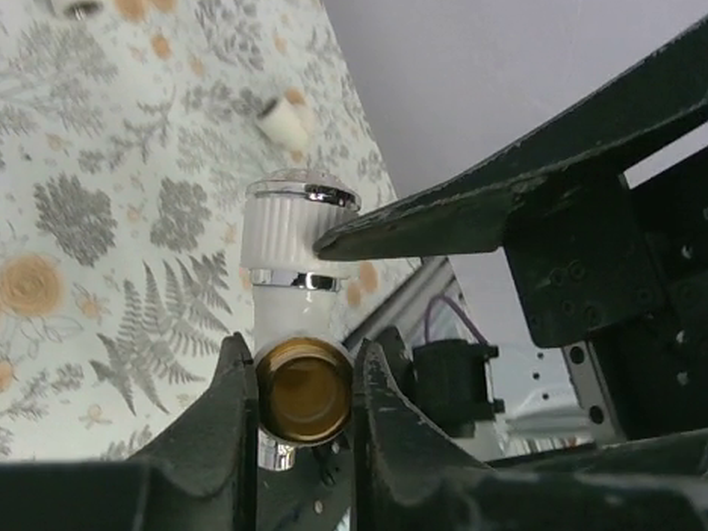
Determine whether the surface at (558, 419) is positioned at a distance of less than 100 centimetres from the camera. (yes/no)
Yes

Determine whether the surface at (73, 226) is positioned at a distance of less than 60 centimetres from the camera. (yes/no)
Yes

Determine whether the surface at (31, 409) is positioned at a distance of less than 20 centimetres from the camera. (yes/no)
No

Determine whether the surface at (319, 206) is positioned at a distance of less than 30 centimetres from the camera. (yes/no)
Yes

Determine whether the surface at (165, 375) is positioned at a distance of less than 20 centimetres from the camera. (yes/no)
No

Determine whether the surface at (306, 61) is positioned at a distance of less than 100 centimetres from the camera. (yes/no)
Yes

